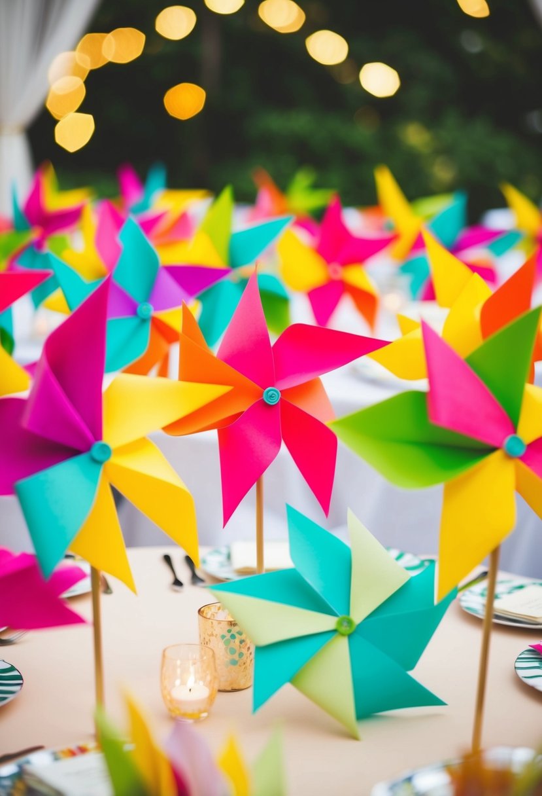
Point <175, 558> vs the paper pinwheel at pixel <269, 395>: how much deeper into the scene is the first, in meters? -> 0.23
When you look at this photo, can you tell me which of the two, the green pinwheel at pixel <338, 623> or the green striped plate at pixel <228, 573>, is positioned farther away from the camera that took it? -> green striped plate
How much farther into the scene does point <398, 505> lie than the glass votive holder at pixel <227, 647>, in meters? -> 0.72
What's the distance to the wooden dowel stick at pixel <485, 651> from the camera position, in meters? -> 1.09
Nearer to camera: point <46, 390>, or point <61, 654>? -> point <46, 390>
